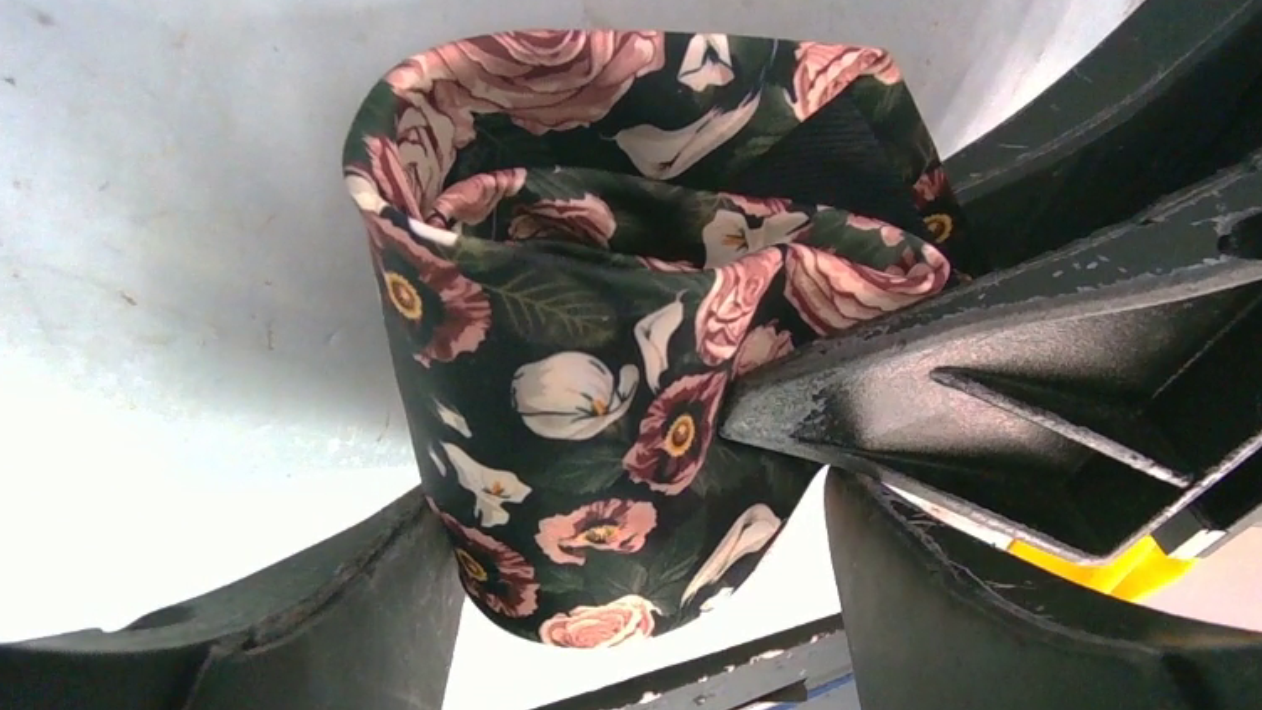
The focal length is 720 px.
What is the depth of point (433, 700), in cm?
11.3
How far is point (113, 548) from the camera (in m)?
0.122
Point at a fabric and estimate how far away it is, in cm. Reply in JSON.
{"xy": [653, 202], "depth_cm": 10.8}
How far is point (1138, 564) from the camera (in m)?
0.428
